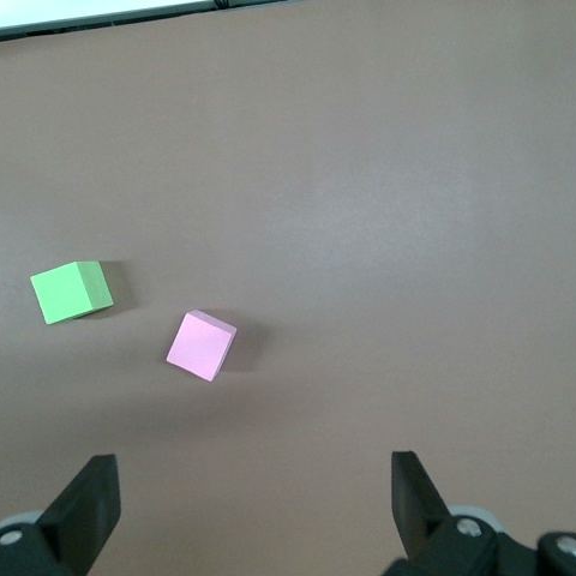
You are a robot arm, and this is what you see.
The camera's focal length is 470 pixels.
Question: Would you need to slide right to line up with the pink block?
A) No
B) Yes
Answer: A)

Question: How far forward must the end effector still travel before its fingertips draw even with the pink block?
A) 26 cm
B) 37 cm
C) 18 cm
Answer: B)

